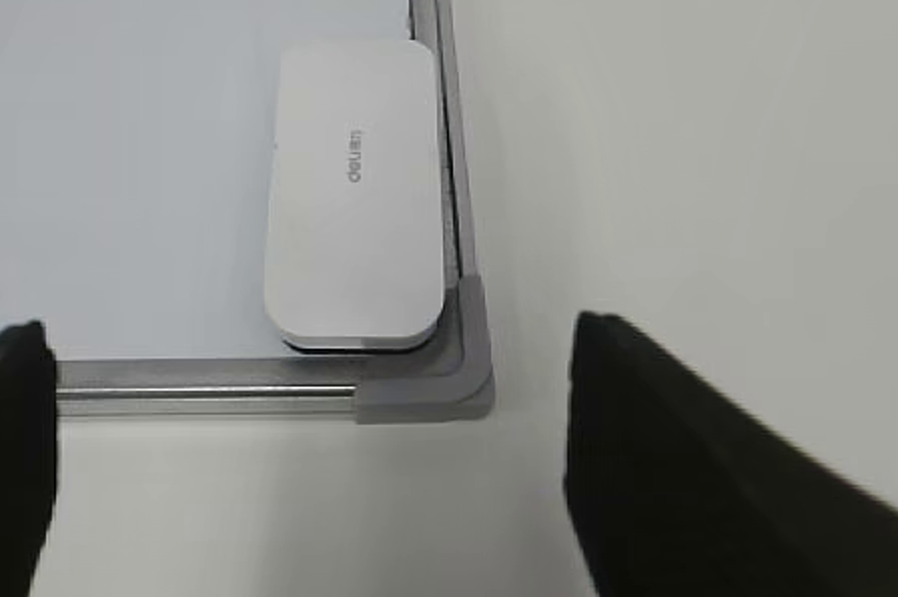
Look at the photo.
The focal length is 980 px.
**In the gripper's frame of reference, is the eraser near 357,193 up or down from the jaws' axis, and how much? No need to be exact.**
Down 7 centimetres.

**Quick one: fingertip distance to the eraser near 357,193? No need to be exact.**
Roughly 22 centimetres.

